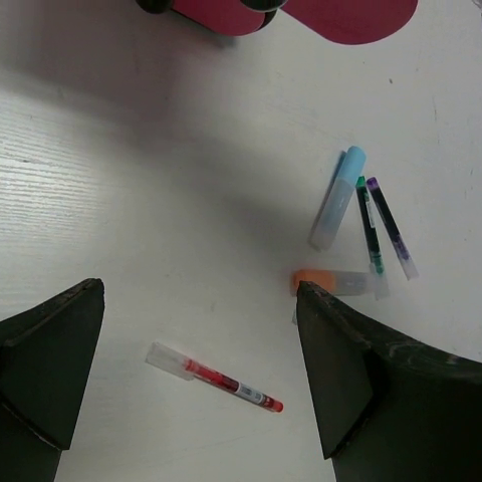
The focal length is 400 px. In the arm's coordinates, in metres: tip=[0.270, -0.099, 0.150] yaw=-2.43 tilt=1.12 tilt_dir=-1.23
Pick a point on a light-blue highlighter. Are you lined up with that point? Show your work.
Light-blue highlighter: pixel (337, 199)
Where the gripper would land, going straight down: (80, 287)
Gap right in the picture ≈ 0.247 m
Gap up in the picture ≈ 0.089 m
Picture right, in the arm's axes = (cos(yaw), sin(yaw)) = (cos(-2.43), sin(-2.43)) = (-0.757, -0.653)
Picture up, in the arm's axes = (-sin(yaw), cos(yaw)) = (0.653, -0.757)
Move = gap right * picture right + gap up * picture up = 0.247 * (-0.757, -0.653) + 0.089 * (0.653, -0.757) = (-0.129, -0.229) m
New position = tip + move = (0.270, -0.099) + (-0.129, -0.229) = (0.141, -0.328) m
Distance to move = sqrt((-0.129)^2 + (-0.229)^2) = 0.263 m
Lined up (within 0.02 m)? 0.263 >= 0.02, so no
